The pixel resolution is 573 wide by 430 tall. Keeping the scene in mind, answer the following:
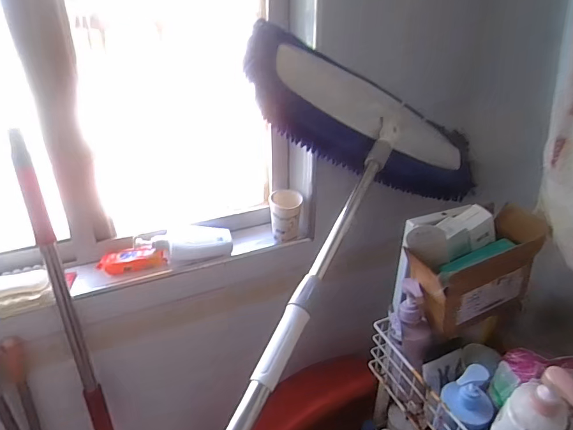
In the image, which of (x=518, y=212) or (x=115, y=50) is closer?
(x=518, y=212)

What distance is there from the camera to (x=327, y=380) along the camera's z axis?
0.916 meters

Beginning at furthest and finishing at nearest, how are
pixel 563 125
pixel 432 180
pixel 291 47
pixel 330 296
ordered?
1. pixel 330 296
2. pixel 432 180
3. pixel 291 47
4. pixel 563 125

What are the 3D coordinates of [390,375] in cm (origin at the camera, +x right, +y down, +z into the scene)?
(19.0, 29.4, 71.8)

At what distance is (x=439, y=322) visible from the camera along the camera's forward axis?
0.652 m

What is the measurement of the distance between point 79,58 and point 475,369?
869 millimetres

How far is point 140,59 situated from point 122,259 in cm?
39.8

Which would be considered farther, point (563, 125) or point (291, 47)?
point (291, 47)

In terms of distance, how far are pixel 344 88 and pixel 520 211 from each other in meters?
0.356

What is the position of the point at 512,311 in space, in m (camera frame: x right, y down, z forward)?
(0.451, 0.191, 0.781)

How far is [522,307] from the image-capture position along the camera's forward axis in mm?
765

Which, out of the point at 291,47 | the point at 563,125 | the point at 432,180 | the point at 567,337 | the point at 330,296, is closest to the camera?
the point at 563,125

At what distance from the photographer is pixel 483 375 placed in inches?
22.55

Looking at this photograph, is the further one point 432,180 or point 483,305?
point 432,180

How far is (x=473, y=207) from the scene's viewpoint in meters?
0.649

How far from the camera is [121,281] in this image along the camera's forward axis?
2.389 feet

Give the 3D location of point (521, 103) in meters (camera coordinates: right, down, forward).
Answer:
(0.368, -0.175, 0.614)

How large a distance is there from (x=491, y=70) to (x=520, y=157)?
0.183m

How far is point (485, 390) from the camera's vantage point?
0.655 m

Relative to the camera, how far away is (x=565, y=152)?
1.749 ft

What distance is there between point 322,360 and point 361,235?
0.312 metres

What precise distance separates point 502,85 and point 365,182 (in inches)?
11.62

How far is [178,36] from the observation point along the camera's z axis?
803mm
